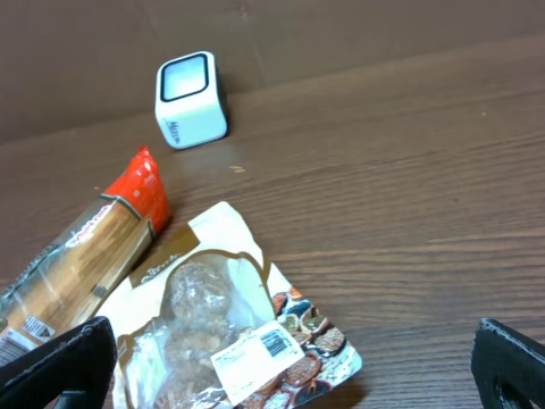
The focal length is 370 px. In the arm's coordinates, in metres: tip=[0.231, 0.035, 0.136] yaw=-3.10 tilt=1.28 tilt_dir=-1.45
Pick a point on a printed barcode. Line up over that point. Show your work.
Printed barcode: pixel (6, 351)
Spot straight below the gripper: below the picture
Gap right in the picture: about -0.239 m
Gap up in the picture: about 0.075 m
Picture right, in the arm's axes = (cos(yaw), sin(yaw)) = (cos(-3.10), sin(-3.10)) = (-0.999, -0.042)
Picture up, in the arm's axes = (-sin(yaw), cos(yaw)) = (0.042, -0.999)
Move = gap right * picture right + gap up * picture up = -0.239 * (-0.999, -0.042) + 0.075 * (0.042, -0.999) = (0.242, -0.065) m
Goal = tip + move = (0.231, 0.035) + (0.242, -0.065) = (0.473, -0.030) m
Distance to move = sqrt(0.242^2 + (-0.065)^2) = 0.251 m
Lined up before the move (within 0.02 m)? 0.251 >= 0.02, so no
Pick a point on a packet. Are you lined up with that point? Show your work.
Packet: pixel (228, 342)
Spot straight below the gripper: below the picture
Gap right in the picture: about -0.073 m
Gap up in the picture: about 0.069 m
Picture right, in the arm's axes = (cos(yaw), sin(yaw)) = (cos(-3.10), sin(-3.10)) = (-0.999, -0.042)
Picture up, in the arm's axes = (-sin(yaw), cos(yaw)) = (0.042, -0.999)
Move = gap right * picture right + gap up * picture up = -0.073 * (-0.999, -0.042) + 0.069 * (0.042, -0.999) = (0.076, -0.066) m
Goal = tip + move = (0.231, 0.035) + (0.076, -0.066) = (0.307, -0.031) m
Distance to move = sqrt(0.076^2 + (-0.066)^2) = 0.101 m
Lined up (within 0.02 m)? 0.101 >= 0.02, so no
